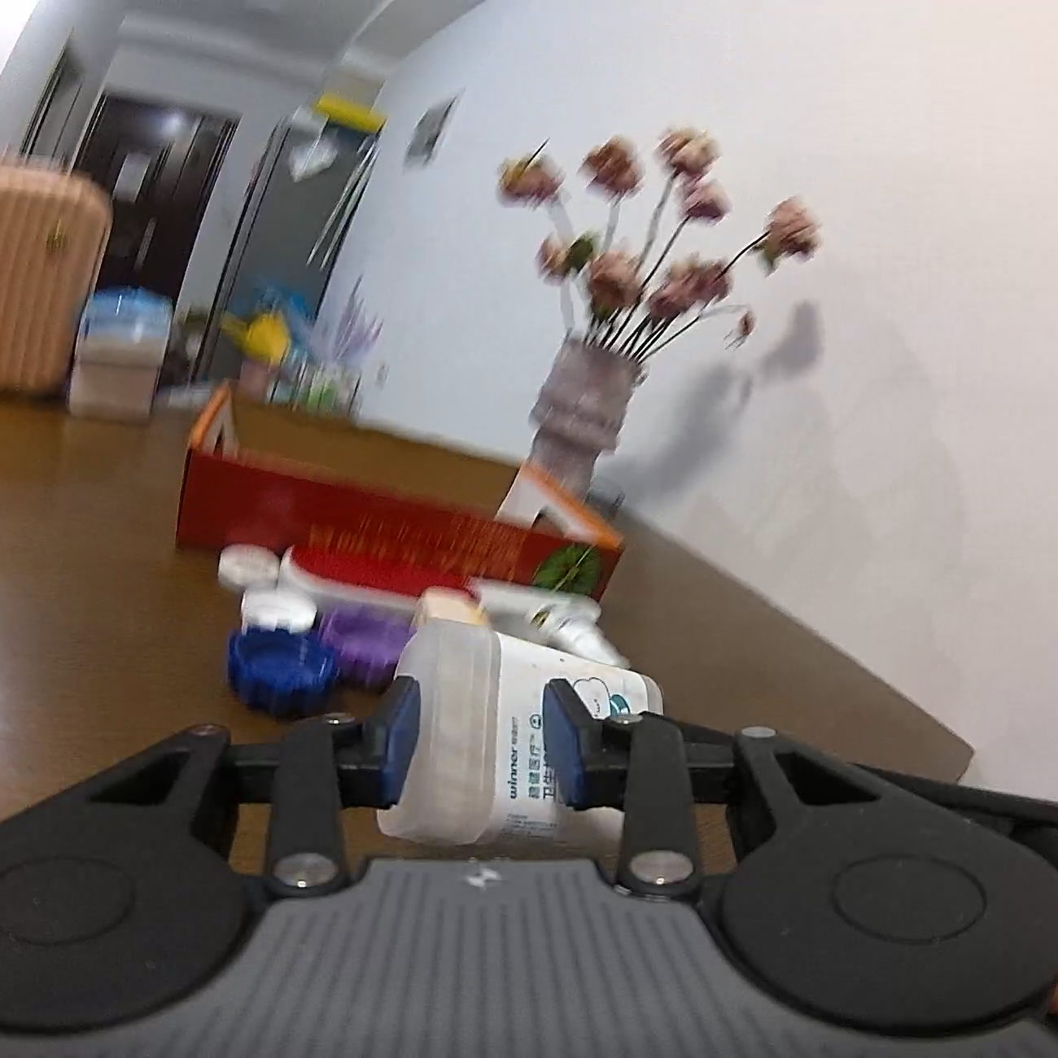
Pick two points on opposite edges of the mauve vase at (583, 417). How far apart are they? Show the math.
True span ≈ 12.8 cm
Edges: (539, 397), (619, 435)
Span in pixels = √((619 - 539)² + (435 - 397)²) = 89 px
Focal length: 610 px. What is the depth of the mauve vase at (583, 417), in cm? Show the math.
Depth = focal length × true span / span in pixels = 610 × 12.8 / 89 = 87.7 cm
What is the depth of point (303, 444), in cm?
57.8
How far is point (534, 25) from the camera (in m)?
1.553
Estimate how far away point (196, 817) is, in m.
0.068
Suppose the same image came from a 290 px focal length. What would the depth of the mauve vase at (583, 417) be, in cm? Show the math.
Depth = focal length × true span / span in pixels = 290 × 12.8 / 89 = 41.7 cm
